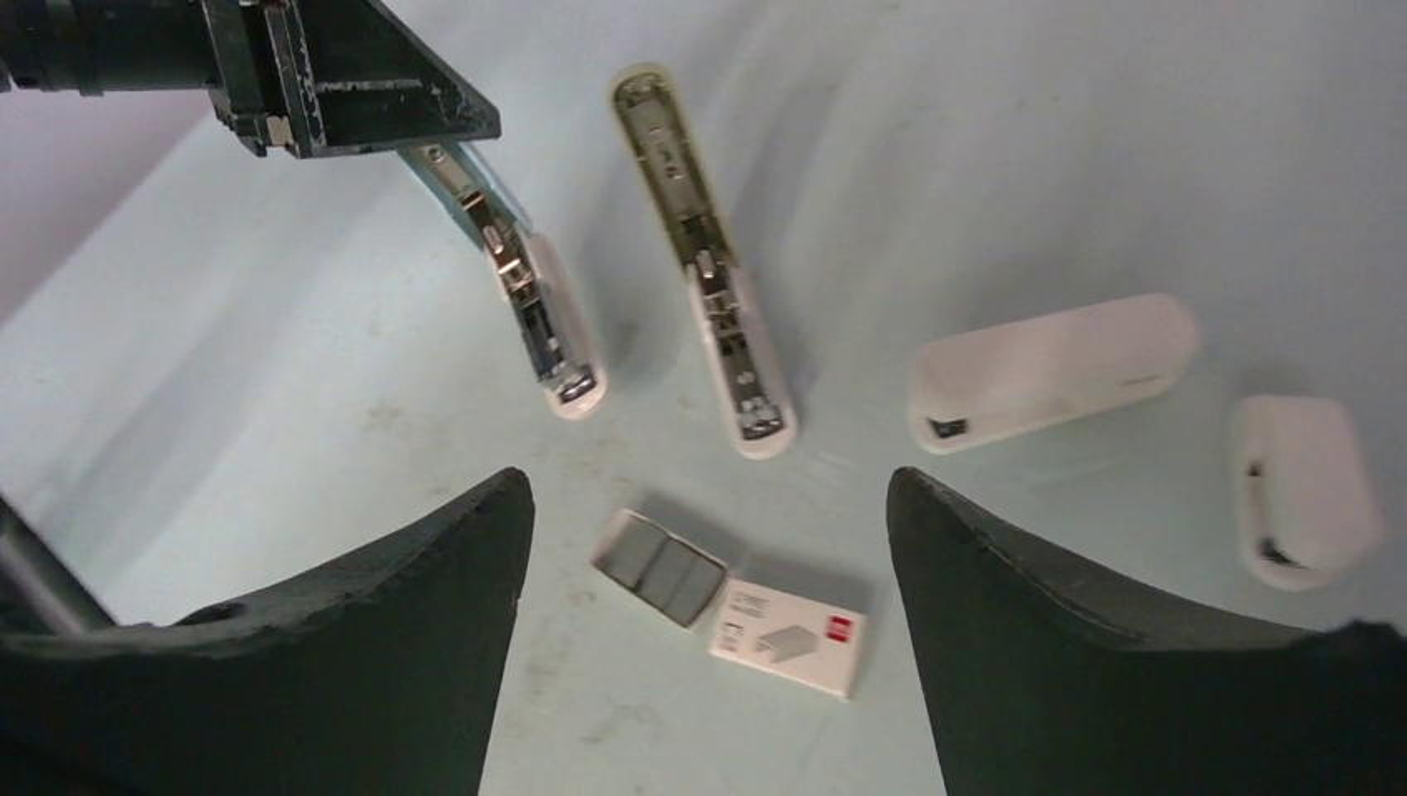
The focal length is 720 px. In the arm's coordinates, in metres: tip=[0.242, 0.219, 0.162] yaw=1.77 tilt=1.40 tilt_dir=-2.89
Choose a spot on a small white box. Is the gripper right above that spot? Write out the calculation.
Small white box: pixel (793, 637)
Spot straight below the gripper: (820, 620)
Error right in the image ≈ -0.010 m
Error up in the image ≈ -0.006 m
Image right, in the arm's axes = (cos(yaw), sin(yaw)) = (cos(1.77), sin(1.77)) = (-0.198, 0.980)
Image up, in the arm's axes = (-sin(yaw), cos(yaw)) = (-0.980, -0.198)
Move = error right * image right + error up * image up = -0.010 * (-0.198, 0.980) + (-0.006) * (-0.980, -0.198) = (0.008, -0.009) m
Goal = tip + move = (0.242, 0.219) + (0.008, -0.009) = (0.250, 0.210) m
Distance to move = sqrt(0.008^2 + (-0.009)^2) = 0.012 m
Lined up (within 0.02 m)? 0.012 < 0.02, so yes
